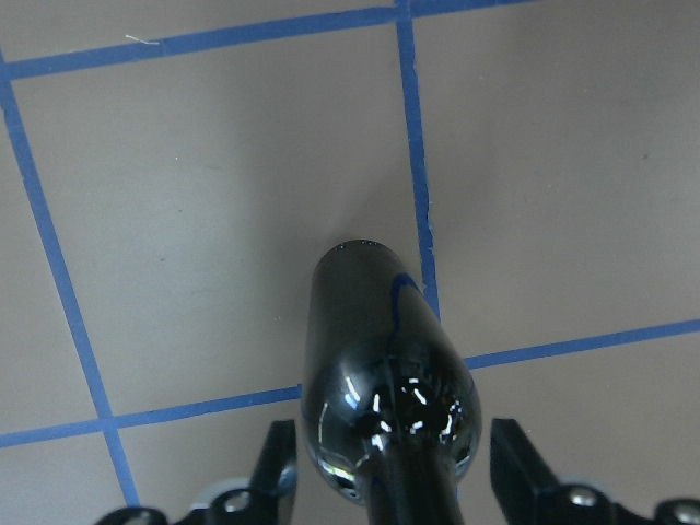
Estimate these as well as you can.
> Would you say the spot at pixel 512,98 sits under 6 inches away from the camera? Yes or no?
No.
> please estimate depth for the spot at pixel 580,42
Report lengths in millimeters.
Approx. 314 millimeters.
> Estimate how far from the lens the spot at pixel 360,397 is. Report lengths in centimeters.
Approx. 17.3 centimeters.
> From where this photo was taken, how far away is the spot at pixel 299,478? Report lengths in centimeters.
Approx. 38.7 centimeters.
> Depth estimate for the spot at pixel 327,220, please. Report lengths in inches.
Approx. 13.1 inches.
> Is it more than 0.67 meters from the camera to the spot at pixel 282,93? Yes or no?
No.
